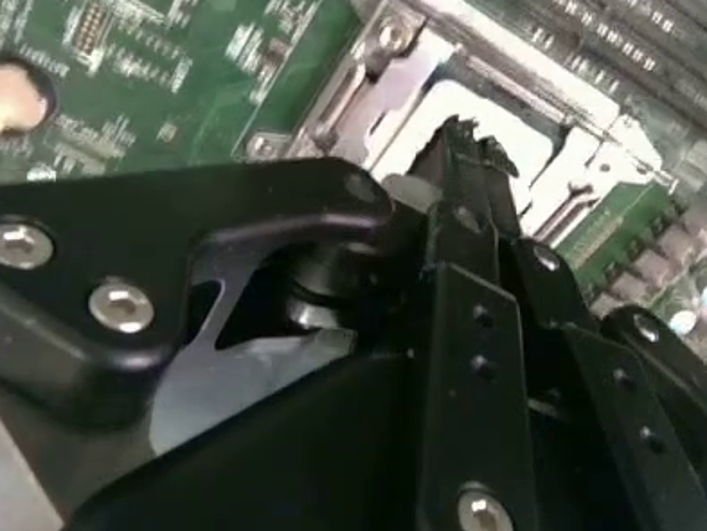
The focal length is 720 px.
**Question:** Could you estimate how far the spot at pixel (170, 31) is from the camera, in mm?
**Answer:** 188 mm

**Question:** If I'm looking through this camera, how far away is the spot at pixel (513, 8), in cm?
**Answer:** 17.2 cm

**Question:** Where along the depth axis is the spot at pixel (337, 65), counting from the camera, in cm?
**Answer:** 18.5 cm

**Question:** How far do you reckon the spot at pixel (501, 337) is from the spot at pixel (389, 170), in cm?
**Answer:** 11.4 cm

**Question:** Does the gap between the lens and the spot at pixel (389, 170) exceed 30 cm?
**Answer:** no

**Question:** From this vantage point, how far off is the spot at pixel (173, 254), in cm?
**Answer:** 8.2 cm

